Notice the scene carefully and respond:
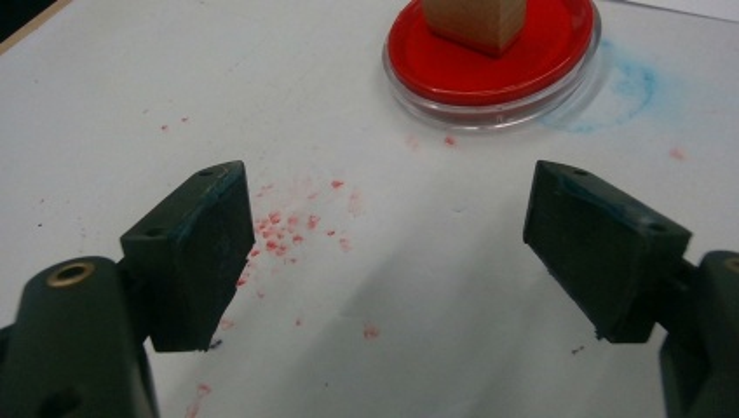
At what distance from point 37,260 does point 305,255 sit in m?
0.13

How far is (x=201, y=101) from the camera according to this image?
0.20 meters

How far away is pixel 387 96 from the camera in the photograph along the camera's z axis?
0.529 feet

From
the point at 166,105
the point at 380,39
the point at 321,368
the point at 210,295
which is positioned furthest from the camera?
the point at 166,105

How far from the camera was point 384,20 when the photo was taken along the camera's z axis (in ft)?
0.62

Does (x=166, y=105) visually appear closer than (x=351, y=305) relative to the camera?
No

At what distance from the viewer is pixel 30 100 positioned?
247 millimetres

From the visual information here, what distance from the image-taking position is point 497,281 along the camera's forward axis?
112mm

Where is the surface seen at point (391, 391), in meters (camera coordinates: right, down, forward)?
(0.006, 0.050, 0.105)

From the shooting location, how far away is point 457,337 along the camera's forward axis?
0.351ft

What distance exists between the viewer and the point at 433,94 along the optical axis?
135 millimetres

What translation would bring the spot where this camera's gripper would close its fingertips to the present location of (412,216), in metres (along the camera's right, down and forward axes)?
(0.010, 0.007, 0.022)

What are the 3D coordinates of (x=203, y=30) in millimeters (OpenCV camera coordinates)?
(-103, -111, 232)

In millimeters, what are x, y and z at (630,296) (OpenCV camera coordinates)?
(50, 17, 72)

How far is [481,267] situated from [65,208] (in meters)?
0.19

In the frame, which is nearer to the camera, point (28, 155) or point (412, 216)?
point (412, 216)

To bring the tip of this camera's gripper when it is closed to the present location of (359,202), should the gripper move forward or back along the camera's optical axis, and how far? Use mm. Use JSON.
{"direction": "forward", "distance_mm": 31}

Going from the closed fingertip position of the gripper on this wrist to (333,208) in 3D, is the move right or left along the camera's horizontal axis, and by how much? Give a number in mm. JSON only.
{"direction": "left", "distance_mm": 18}

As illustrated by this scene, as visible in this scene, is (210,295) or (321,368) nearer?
(210,295)

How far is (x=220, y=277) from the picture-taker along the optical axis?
85mm

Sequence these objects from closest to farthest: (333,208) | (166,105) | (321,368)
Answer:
1. (321,368)
2. (333,208)
3. (166,105)

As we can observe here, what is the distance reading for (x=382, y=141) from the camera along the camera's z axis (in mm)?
150

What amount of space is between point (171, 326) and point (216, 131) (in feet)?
0.42

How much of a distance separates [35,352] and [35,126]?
9.79 inches

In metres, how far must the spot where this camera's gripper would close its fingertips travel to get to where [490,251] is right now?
0.04

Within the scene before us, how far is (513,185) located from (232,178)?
0.09m
